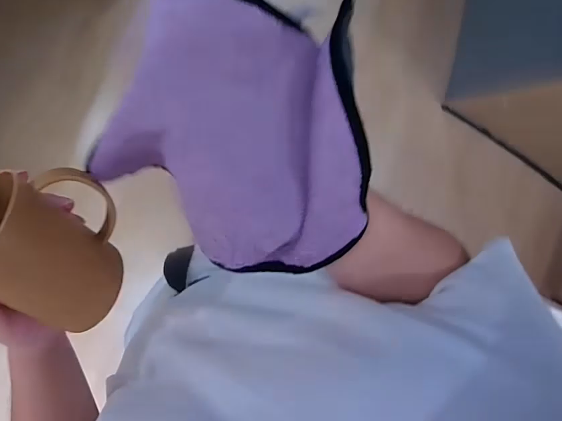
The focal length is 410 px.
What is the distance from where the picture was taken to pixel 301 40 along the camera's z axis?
0.852ft

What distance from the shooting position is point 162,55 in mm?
195

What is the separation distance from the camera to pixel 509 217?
1.375 meters

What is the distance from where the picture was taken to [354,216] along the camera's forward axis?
289 millimetres

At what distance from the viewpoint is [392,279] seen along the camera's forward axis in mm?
355

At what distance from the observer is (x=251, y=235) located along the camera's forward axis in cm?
26.2

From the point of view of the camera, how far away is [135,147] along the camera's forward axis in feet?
0.796
